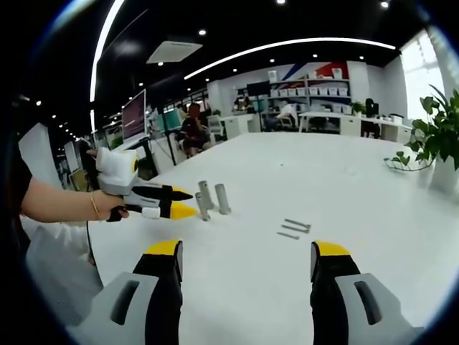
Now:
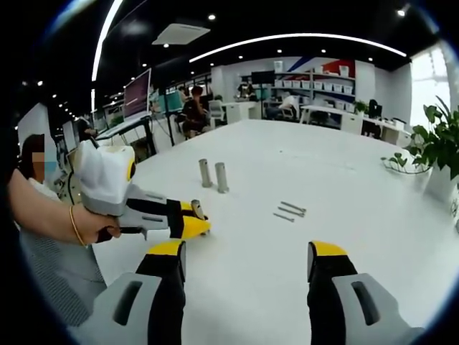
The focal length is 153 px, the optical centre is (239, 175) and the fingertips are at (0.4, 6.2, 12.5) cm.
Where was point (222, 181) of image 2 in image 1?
[223, 202]
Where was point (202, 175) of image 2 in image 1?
[203, 197]
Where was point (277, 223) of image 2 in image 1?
[282, 242]
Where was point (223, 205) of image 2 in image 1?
[225, 227]
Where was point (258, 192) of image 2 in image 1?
[260, 211]
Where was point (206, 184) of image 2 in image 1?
[207, 206]
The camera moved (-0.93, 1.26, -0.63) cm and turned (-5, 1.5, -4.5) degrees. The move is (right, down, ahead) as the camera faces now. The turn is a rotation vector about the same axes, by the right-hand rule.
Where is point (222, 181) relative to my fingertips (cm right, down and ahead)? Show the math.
Match in image 1: (223, 202)
Lens distortion: small
Without the rotation = (223, 202) rotated by (5, -1.5, 4.5) degrees = (218, 187)
Disparity in y = 187 − 181 = 6 px, too small to triangulate
Estimated depth ≈ 31.4 cm
Right of the camera = (x − centre x) × depth ÷ focal length = (222 − 239) × 31.4 ÷ 153 = -3.5 cm
Down from the camera = (y − centre y) × depth ÷ focal length = (181 − 175) × 31.4 ÷ 153 = 1.2 cm
Offset = (right, down, depth) − fingertips = (-3.5, 1.2, 31.4) − (0.4, 6.2, 12.5) = (-3.9, -5.0, 18.9) cm
Is that point where the fingertips would close? no
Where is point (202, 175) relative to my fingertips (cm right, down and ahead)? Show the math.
Match in image 1: (203, 197)
Lens distortion: small
Without the rotation = (203, 197) rotated by (5, -1.5, 4.5) degrees = (198, 181)
Disparity in y = 181 − 175 = 6 px, too small to triangulate
Estimated depth ≈ 33.7 cm
Right of the camera = (x − centre x) × depth ÷ focal length = (202 − 239) × 33.7 ÷ 153 = -8.1 cm
Down from the camera = (y − centre y) × depth ÷ focal length = (175 − 175) × 33.7 ÷ 153 = 0.0 cm
Offset = (right, down, depth) − fingertips = (-8.1, 0.0, 33.7) − (0.4, 6.2, 12.5) = (-8.5, -6.2, 21.2) cm
Is that point where the fingertips would close? no
